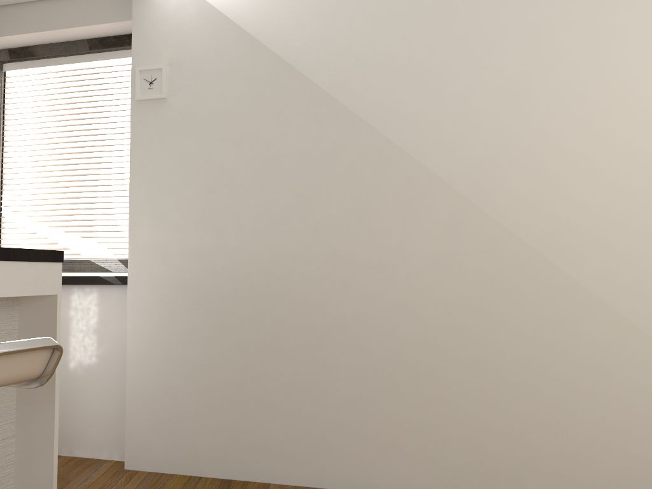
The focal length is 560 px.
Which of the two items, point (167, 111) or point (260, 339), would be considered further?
point (167, 111)

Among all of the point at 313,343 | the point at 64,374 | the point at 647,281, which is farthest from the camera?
the point at 64,374

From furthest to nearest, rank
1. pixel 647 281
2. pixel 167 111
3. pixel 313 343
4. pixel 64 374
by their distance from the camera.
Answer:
pixel 64 374 → pixel 167 111 → pixel 313 343 → pixel 647 281

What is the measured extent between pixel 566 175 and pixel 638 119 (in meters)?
0.37

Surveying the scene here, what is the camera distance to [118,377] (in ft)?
10.3

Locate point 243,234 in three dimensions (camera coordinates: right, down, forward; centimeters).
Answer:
(-42, -5, 288)

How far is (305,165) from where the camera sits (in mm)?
2813

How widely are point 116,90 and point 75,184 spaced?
9.66m

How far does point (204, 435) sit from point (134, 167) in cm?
146

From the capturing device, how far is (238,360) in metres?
2.85

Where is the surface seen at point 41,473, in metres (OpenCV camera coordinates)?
(-1.25, 1.00, 2.47)

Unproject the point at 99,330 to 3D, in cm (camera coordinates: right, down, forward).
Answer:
(-128, 48, 318)

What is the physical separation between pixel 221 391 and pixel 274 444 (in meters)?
0.37

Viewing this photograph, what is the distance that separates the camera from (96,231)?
3.43 m

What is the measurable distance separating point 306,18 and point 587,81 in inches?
53.9

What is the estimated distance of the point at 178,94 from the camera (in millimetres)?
3007

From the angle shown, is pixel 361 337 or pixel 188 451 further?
pixel 188 451

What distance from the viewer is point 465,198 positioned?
8.57 feet

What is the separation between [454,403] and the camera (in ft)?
8.45

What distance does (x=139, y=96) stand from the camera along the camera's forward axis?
9.97ft

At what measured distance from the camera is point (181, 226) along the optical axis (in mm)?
2965

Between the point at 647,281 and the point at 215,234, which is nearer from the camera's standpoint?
the point at 647,281

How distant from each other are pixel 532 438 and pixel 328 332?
103 centimetres
